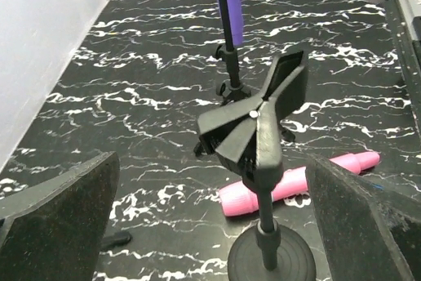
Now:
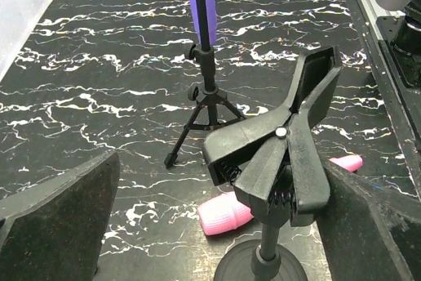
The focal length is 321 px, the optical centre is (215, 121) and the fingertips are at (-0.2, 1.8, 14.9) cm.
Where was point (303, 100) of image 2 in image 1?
[274, 91]
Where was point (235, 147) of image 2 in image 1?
[218, 123]
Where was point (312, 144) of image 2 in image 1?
[273, 126]
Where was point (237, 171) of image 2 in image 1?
[221, 142]
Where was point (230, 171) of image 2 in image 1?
[217, 143]
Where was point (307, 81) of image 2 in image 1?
[280, 77]
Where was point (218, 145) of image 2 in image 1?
[206, 122]
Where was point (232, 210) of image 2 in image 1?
[248, 195]
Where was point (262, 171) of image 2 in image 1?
[236, 142]
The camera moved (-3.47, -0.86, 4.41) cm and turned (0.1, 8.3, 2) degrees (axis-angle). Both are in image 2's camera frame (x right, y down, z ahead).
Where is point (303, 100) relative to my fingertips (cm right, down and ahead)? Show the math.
Same point in image 1: (274, 91)
Lens distortion: small
With the camera's turn undone = (274, 91) rotated by (-0.1, -8.3, -2) degrees = (226, 91)
Parallax in x = 226 − 303 = -77 px
Pixels from centre = 226 − 215 = 11 px
Depth = (focal length × move right − pixels from centre × move ahead) ÷ parallax = (321 × (-3.47) − 11 × 4.41) ÷ (-77) = (-1113.87 − 48.51) ÷ (-77) = -1162.38 ÷ (-77) = 15.1 cm
Right of the camera = (x − centre x) × depth ÷ focal length = (303 − 215) × 15.1 ÷ 321 = 4.1 cm
Down from the camera = (y − centre y) × depth ÷ focal length = (100 − 121) × 15.1 ÷ 321 = -1.0 cm
From the fingertips = (right, down, depth) − fingertips = (4.1, -1.0, 15.1) − (-0.2, 1.8, 14.9) = (4.3, -2.8, 0.2) cm
Between the fingers? no
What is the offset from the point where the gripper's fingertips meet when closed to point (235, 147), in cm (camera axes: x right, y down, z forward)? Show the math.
Same point in image 1: (218, 123)
Lens distortion: small
With the camera's turn undone = (218, 123) rotated by (-0.1, -8.3, -2) degrees = (171, 124)
Parallax in x = 171 − 235 = -64 px
Pixels from centre = 171 − 215 = -44 px
Depth = (focal length × move right − pixels from centre × move ahead) ÷ parallax = (321 × (-3.47) − (-44) × 4.41) ÷ (-64) = (-1113.87 − (-194.04)) ÷ (-64) = -919.83 ÷ (-64) = 14.4 cm
Right of the camera = (x − centre x) × depth ÷ focal length = (235 − 215) × 14.4 ÷ 321 = 0.9 cm
Down from the camera = (y − centre y) × depth ÷ focal length = (147 − 121) × 14.4 ÷ 321 = 1.2 cm
From the fingertips = (right, down, depth) − fingertips = (0.9, 1.2, 14.4) − (-0.2, 1.8, 14.9) = (1.1, -0.6, -0.5) cm
Between the fingers? yes
